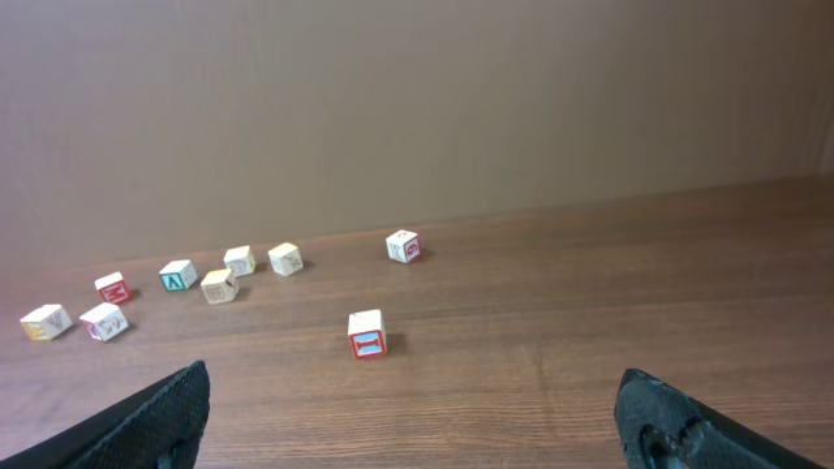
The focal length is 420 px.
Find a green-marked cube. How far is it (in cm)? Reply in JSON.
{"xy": [177, 275], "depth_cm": 55.0}
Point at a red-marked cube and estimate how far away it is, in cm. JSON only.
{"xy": [366, 326], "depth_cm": 38.2}
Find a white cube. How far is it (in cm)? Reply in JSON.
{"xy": [47, 321], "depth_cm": 49.1}
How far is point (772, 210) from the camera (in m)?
0.520
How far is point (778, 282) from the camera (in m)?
0.396
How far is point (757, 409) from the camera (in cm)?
28.1
